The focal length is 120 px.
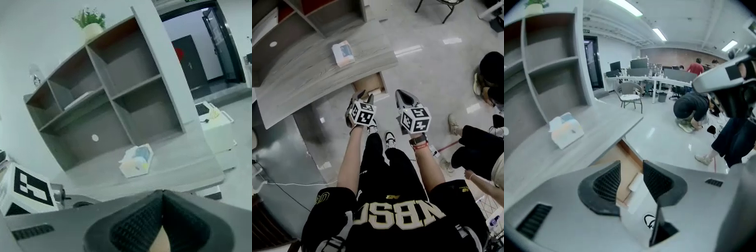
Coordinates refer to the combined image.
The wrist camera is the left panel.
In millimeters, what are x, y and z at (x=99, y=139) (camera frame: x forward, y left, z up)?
(817, 170, -83)

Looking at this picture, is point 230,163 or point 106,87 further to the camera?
point 230,163

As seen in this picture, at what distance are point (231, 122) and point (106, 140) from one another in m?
0.900

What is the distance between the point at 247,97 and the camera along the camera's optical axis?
201.7cm

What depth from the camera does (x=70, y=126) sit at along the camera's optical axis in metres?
0.864

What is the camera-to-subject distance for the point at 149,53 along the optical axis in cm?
54.6

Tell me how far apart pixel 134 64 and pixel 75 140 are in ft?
2.093

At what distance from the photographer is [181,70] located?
52.3 cm

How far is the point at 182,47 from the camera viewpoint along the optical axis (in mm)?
3388

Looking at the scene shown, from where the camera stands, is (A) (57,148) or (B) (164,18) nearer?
(A) (57,148)

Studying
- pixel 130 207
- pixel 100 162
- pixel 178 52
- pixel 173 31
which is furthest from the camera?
pixel 178 52

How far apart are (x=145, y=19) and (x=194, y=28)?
3.880 meters

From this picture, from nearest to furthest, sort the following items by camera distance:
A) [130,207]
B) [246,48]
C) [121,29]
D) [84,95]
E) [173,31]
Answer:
[130,207], [121,29], [84,95], [246,48], [173,31]

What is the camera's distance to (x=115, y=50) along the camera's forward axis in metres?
0.599

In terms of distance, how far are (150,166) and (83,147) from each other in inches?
24.39

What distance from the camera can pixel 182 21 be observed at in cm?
290.7

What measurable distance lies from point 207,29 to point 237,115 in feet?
9.713

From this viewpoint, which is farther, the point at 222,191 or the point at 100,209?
the point at 222,191

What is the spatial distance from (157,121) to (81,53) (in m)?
0.512

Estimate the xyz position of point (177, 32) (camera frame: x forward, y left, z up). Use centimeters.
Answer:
(310.9, -141.2, 295.6)

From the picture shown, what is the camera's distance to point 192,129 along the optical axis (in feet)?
1.633

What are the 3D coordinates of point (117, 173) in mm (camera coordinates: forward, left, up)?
(474, 37, -184)

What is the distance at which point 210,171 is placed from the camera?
0.236m
